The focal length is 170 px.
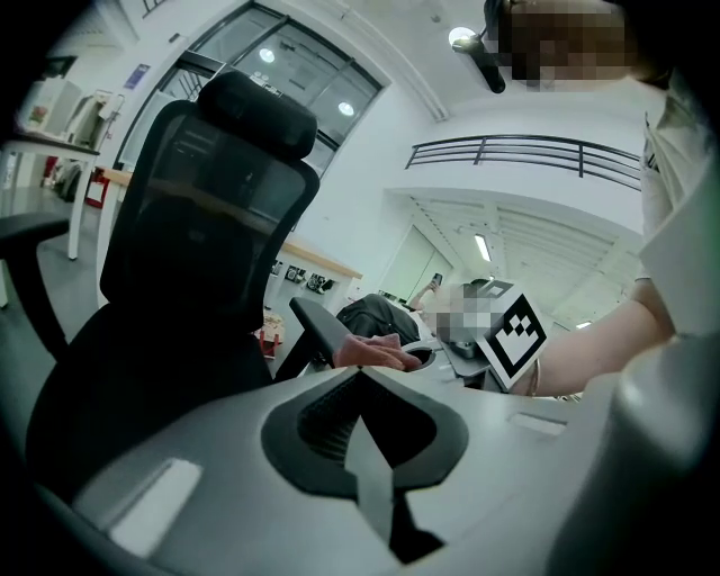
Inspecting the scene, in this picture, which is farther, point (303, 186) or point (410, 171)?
point (410, 171)

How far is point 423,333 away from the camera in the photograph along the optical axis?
1.02 metres

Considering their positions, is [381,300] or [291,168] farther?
[381,300]

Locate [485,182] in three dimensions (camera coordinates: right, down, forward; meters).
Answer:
(1.615, -1.325, 1.702)

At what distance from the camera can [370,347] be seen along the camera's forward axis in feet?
0.56

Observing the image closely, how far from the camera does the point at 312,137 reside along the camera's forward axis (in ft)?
1.23

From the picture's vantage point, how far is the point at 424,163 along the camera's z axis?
2776 millimetres

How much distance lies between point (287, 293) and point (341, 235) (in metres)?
1.55

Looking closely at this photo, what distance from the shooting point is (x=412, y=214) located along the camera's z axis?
12.434ft

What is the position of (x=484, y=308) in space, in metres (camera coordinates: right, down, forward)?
(0.110, 0.020, 0.131)

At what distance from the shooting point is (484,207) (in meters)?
2.19

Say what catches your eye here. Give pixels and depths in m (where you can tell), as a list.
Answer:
- cloth (377, 352): 0.162 m
- black mesh office chair (192, 226)

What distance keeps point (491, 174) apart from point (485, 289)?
2.59m

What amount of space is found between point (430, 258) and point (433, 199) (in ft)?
7.21

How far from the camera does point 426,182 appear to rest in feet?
8.05

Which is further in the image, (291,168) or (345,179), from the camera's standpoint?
(345,179)

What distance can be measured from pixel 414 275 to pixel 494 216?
2807 mm

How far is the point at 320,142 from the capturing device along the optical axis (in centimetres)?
247.0
